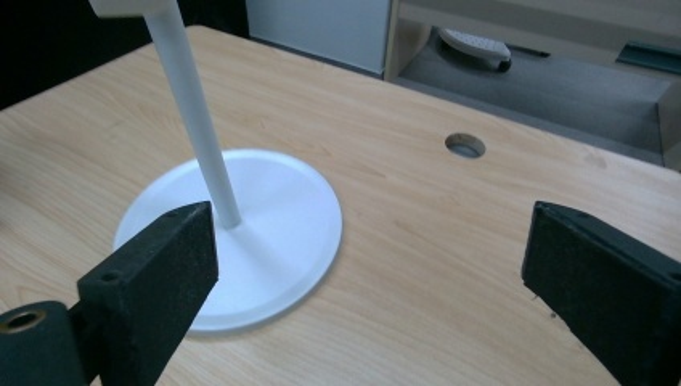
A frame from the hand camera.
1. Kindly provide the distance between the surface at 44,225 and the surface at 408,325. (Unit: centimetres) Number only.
35.4
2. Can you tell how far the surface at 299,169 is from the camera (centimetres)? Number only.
37.9
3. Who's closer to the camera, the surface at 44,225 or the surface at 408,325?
surface at 408,325
